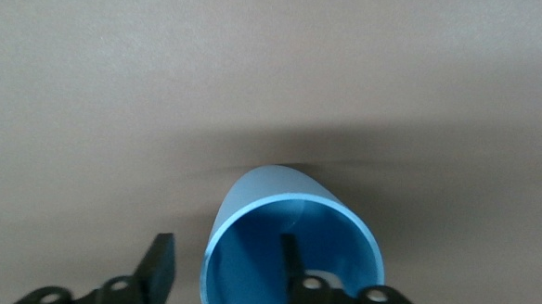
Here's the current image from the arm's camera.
Report fingertip-to-blue cup at pixel (332, 234) range. Report lengths in centimetres. Just the number.
Answer:
6.7
